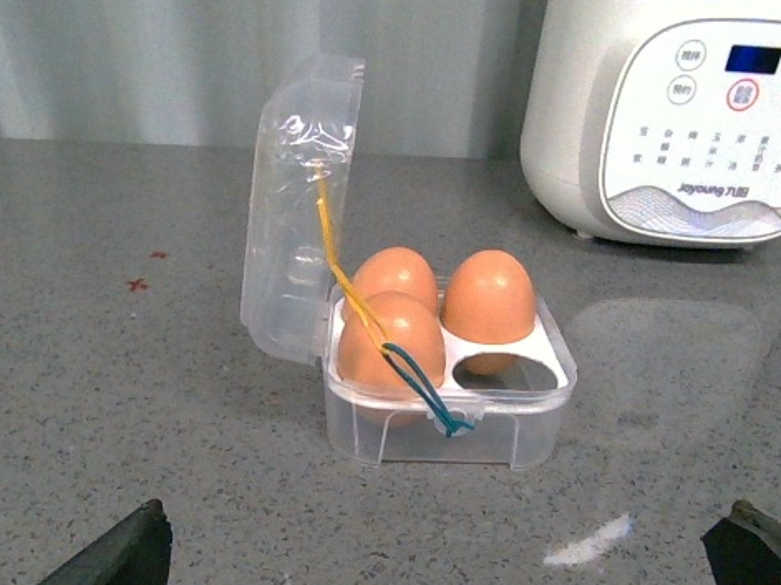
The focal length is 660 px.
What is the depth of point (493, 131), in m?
0.676
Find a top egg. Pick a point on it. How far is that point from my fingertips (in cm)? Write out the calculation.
Where the fingertips would meet: pixel (438, 525), depth ≈ 10.2 cm
Top egg: pixel (398, 269), depth ≈ 28.5 cm
Ahead = object depth - fingertip depth = 28.5 - 10.2 = 18.3 cm
Right of the fingertips ≈ -0.1 cm
Down from the fingertips ≈ -7.2 cm
Distance = √(ahead² + right² + down²) = √(18.3² + (-0.1)² + (-7.2)²) = 19.7 cm
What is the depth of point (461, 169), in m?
0.654
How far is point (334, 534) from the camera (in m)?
0.233
